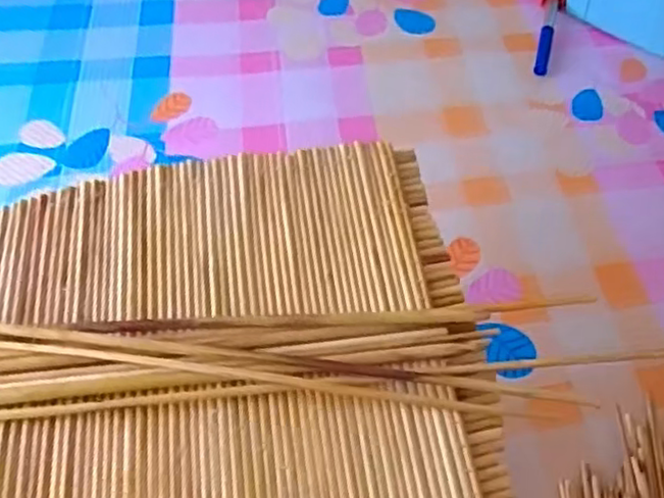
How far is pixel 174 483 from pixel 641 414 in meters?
0.531

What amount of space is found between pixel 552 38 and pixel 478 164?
0.311 metres

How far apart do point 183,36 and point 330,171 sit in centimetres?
65.6

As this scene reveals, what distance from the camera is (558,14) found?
1203 mm

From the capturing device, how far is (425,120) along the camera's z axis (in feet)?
3.620

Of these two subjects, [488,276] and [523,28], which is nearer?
[488,276]

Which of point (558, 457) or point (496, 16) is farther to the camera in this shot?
point (496, 16)

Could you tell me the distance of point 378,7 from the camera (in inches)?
50.05

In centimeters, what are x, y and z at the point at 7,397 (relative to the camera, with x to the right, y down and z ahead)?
(-23.6, 11.2, 58.1)

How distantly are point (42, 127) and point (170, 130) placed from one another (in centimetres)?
17.6

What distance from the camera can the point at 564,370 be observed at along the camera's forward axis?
814mm

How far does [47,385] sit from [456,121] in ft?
2.381

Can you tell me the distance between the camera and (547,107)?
3.585 ft

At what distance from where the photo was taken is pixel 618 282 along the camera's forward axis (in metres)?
0.885

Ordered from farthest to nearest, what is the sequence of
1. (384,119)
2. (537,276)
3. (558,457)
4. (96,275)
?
(384,119), (537,276), (558,457), (96,275)

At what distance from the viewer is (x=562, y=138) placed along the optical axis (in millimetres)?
1053

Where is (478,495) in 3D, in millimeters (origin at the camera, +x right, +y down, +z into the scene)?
(110, 184, 502)

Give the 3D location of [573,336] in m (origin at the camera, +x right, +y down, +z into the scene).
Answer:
(0.311, 0.113, 0.852)

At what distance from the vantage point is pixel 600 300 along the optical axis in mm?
875

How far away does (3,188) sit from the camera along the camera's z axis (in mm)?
1071

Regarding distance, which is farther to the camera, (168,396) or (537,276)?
(537,276)

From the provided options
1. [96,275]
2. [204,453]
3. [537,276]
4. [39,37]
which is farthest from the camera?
[39,37]

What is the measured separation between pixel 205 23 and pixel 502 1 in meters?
0.522
